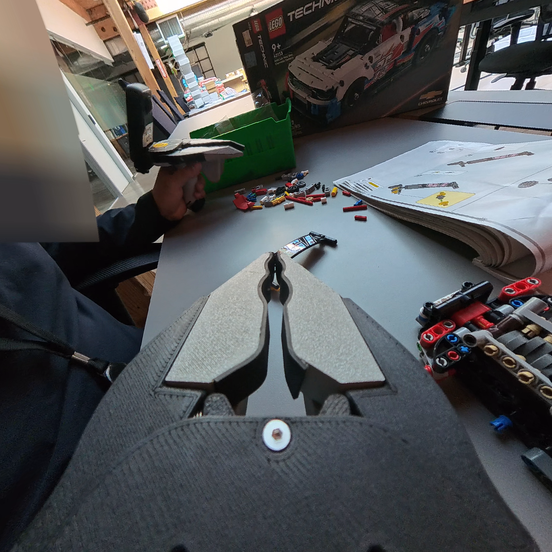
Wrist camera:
(1) Please report the distance between the lens and the spot at column 22, row 451. Answer in centimetres.
Solution: 17.6 cm
(2) Need to know the nearer one: the spot at column 320, row 303 or the spot at column 5, row 433.
Solution: The spot at column 320, row 303
(3) Give me the range from the camera to the spot at column 104, row 273. Answer in centimetres.
Solution: 41.0 cm
